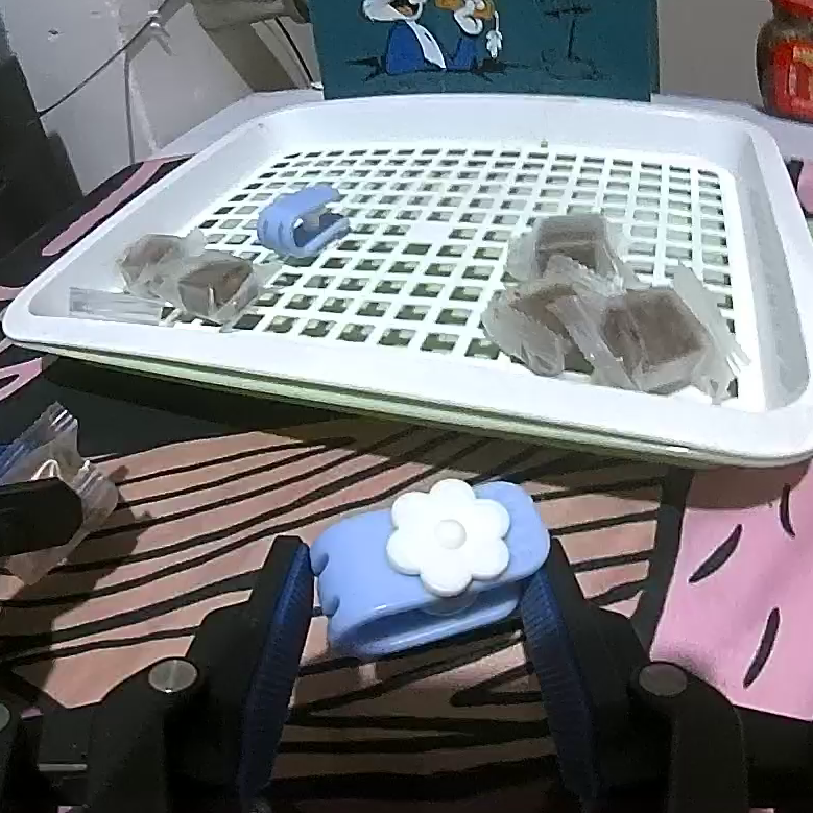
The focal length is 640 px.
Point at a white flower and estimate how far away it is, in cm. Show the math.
Location: (450, 534)
Edges: (391, 536), (503, 539)
Size in the image = sqrt((503 - 391)^2 + (539 - 536)^2) = 112 px
Real size ≈ 1.9 cm
Depth = focal length * real size / size in the image = 640 * 1.9 / 112 = 10.9 cm
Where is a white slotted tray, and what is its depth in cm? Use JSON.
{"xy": [473, 152], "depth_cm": 34.6}
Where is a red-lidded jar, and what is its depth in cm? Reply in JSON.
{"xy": [804, 49], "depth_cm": 35.4}
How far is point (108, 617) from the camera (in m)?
0.162
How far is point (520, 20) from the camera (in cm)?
39.8
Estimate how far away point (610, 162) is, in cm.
31.7
